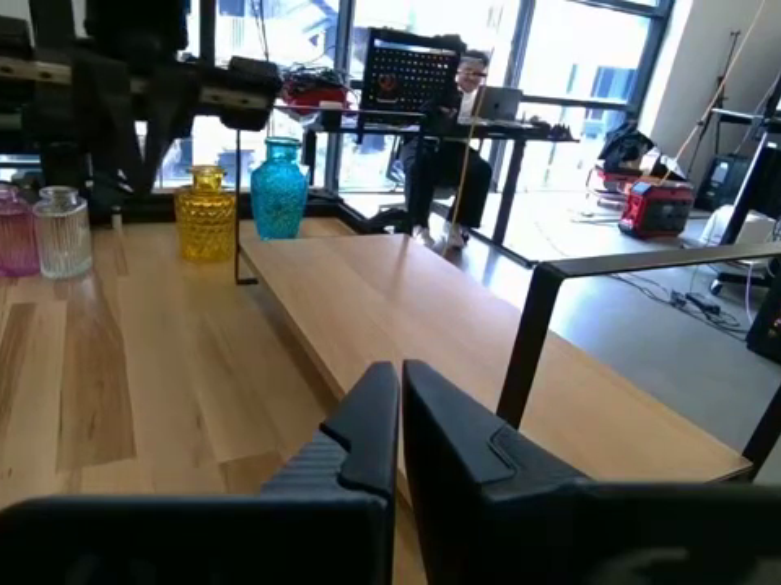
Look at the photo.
Looking from the camera, where would a wedge on the yellow vase at (205, 205) stop it from drifting sideways into the pink vase at (0, 212), right or left?
left

In the camera's view, which way would the blue vase at (279, 179) need to slide to line up with the pink vase at (0, 212): right or left?
left

Which side of the image is free of the yellow vase at (205, 205), right or left?
right

